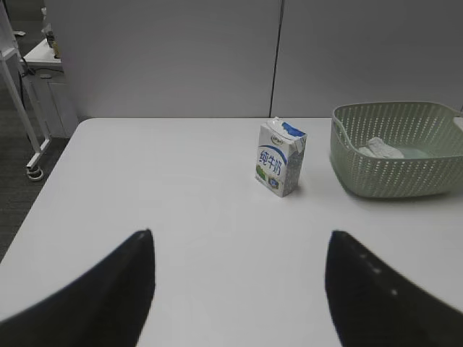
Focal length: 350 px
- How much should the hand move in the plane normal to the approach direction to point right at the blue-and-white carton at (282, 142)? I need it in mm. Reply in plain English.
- The gripper should go 65 mm to the right and 77 mm down.
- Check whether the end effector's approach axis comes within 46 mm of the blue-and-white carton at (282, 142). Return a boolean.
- false
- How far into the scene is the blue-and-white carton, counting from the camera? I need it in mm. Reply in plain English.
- I'd say 507 mm.
